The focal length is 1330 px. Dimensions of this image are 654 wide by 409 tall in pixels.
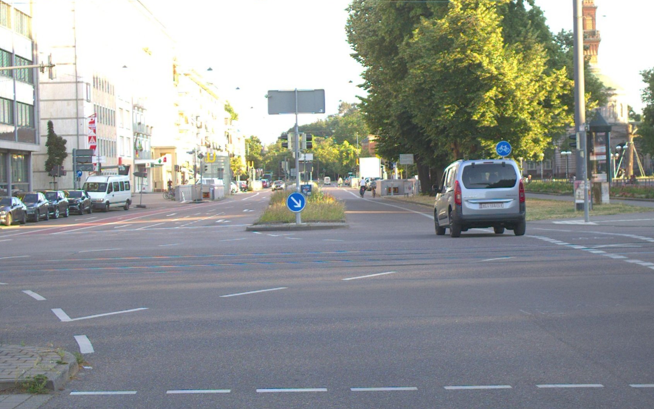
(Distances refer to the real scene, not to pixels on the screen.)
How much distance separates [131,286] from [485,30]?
41413 millimetres

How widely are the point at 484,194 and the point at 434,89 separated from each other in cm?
3363

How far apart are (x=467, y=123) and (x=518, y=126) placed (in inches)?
143

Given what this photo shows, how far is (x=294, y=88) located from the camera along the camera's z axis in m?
46.1

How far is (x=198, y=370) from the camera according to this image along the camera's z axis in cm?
1104

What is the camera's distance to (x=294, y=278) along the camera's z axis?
20262 millimetres

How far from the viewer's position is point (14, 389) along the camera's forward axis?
9854mm

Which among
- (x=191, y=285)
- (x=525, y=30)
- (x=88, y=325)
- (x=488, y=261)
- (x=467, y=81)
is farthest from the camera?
(x=525, y=30)

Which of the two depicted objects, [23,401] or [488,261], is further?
[488,261]

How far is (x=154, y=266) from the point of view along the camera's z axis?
79.2ft

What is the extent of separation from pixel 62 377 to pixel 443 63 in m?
50.4

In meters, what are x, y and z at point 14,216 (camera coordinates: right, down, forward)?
(-15.10, 0.55, 64.05)

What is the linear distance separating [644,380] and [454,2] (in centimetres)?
5866

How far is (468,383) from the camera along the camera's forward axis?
10.5m

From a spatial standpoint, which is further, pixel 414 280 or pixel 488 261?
pixel 488 261

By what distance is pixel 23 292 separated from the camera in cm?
1862

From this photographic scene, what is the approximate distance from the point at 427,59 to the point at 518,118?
24.6 ft

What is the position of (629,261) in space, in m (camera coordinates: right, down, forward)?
(5.00, 0.95, 21.97)

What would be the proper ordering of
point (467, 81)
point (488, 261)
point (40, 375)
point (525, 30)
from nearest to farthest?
point (40, 375)
point (488, 261)
point (467, 81)
point (525, 30)

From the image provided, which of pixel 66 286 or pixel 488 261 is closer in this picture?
pixel 66 286

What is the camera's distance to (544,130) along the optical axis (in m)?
57.4

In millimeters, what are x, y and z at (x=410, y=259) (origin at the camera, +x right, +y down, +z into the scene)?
(1511, 998, 24070)

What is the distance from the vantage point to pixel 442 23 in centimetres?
6126
